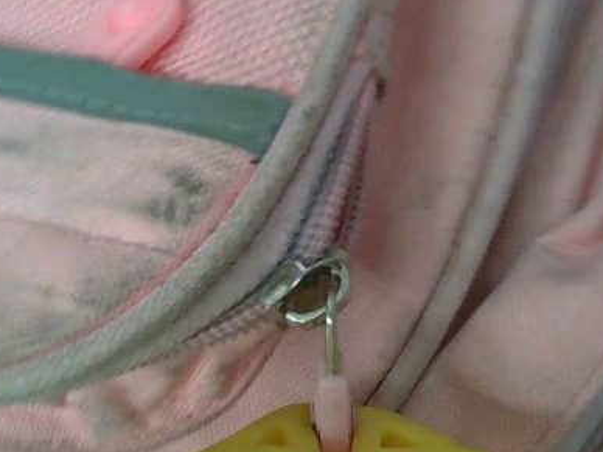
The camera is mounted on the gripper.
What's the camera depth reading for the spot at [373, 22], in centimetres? Around 10.0 cm.
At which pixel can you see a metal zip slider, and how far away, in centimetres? [311, 288], 9.6 cm
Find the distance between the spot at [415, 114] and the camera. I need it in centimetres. Around 10.8 cm.
